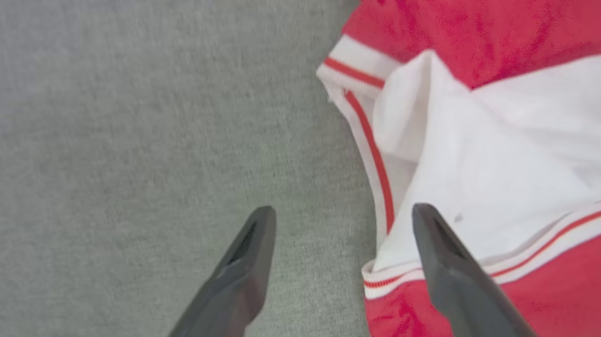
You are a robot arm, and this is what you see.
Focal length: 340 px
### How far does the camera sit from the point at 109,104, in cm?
Close to 16.1 centimeters.

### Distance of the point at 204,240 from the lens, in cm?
16.3 centimeters from the camera.

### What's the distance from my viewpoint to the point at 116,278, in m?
It's 0.170 meters away.

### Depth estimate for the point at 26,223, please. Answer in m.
It's about 0.173 meters away.

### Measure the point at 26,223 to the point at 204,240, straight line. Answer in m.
The distance is about 0.085 meters.

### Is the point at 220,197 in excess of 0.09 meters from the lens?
Yes.

